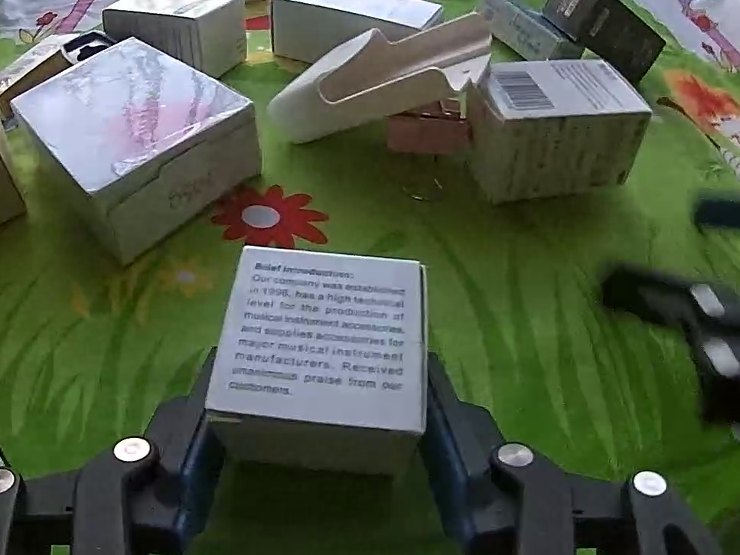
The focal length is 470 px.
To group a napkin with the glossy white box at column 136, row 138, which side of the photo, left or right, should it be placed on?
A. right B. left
B. left
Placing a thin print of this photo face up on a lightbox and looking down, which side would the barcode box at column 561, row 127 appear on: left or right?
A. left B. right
B. right
